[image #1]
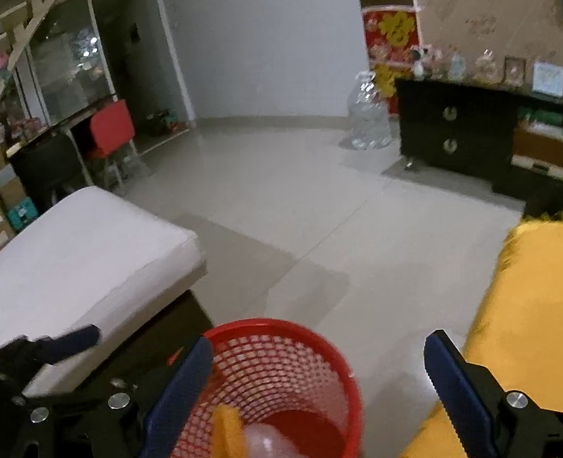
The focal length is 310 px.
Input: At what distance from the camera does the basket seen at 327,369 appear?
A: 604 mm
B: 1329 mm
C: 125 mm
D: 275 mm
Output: D
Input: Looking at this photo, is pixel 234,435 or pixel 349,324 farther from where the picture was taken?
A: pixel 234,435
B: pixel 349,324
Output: B
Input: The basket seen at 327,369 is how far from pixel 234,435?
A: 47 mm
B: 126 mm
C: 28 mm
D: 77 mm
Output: B
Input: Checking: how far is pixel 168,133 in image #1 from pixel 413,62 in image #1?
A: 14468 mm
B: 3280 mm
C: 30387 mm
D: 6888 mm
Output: B
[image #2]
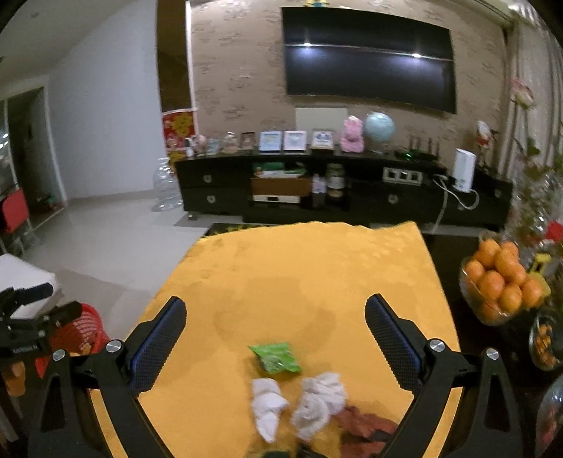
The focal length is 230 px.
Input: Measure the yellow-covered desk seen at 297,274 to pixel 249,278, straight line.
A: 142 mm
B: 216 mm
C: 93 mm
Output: C
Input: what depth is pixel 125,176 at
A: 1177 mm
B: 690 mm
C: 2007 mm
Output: C
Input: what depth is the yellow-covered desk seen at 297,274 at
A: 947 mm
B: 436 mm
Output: B
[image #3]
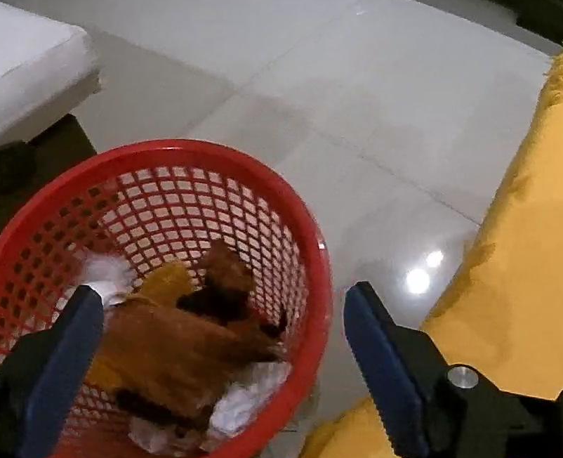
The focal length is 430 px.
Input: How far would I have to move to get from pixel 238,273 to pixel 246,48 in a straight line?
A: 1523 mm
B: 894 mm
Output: B
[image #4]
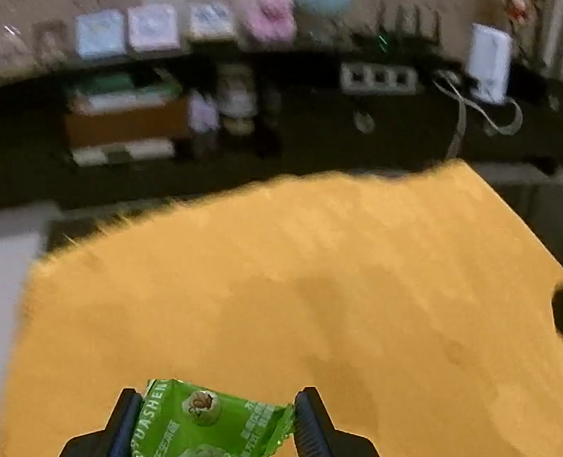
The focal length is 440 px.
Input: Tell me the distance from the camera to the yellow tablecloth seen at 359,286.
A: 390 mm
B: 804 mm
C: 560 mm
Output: A
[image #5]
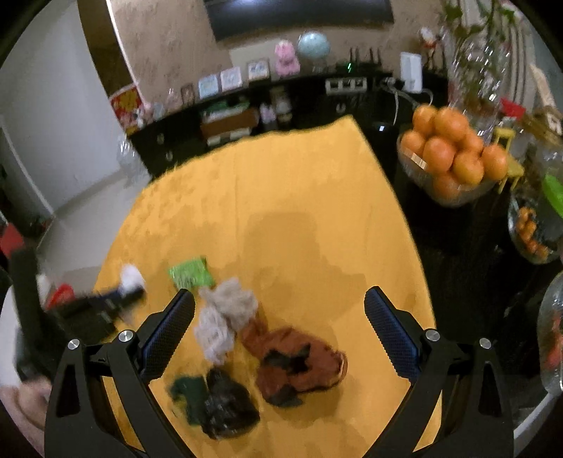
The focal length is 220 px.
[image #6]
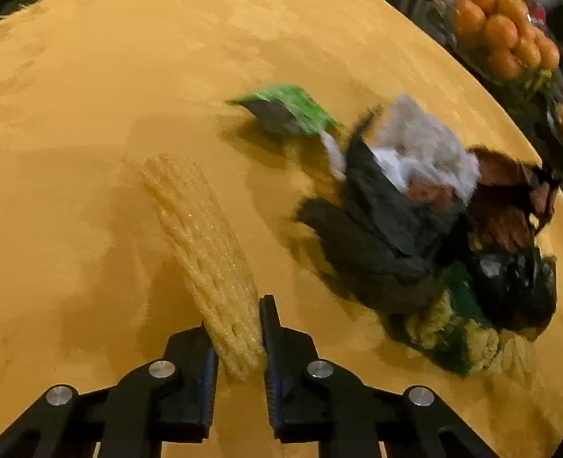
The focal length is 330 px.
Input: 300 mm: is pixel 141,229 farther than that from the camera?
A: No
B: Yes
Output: A
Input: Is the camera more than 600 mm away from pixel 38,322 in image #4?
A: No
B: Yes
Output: A
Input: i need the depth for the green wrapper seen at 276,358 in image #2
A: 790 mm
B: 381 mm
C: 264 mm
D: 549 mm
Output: C
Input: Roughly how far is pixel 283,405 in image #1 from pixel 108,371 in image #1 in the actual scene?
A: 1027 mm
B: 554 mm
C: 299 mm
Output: C
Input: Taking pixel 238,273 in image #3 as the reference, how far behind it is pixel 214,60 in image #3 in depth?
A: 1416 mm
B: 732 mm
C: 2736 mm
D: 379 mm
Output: B
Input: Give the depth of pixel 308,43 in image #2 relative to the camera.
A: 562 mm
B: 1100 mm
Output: B
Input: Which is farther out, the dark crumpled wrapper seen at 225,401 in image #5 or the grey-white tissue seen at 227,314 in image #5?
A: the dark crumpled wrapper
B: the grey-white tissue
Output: B
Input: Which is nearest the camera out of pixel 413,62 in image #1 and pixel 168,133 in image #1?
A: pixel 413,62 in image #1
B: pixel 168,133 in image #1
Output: A
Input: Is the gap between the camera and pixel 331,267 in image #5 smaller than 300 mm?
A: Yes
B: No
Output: A
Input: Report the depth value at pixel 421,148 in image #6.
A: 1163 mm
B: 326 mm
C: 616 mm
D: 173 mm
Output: D
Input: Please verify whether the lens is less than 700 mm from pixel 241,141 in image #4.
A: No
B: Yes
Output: A
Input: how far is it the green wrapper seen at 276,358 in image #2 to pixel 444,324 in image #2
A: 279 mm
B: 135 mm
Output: A
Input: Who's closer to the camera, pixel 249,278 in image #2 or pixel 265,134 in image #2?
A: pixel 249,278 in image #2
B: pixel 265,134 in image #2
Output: A
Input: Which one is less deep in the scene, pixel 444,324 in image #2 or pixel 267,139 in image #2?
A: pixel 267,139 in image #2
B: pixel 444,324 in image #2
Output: B
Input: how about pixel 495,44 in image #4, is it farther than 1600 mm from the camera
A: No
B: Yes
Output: A
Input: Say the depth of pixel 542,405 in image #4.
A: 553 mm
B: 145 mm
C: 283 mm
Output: C
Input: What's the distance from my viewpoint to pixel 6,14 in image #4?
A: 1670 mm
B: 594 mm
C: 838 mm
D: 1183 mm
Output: D
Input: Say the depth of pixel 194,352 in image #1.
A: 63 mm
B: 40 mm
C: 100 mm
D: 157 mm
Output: C
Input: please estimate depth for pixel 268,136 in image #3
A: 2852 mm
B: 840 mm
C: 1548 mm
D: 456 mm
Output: B
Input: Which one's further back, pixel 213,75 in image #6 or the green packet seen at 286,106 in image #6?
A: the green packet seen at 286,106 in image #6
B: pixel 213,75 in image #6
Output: B
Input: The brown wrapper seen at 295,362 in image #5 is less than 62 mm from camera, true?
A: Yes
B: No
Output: B
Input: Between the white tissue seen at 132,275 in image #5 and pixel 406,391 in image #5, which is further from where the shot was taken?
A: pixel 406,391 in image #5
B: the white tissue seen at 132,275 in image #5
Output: B
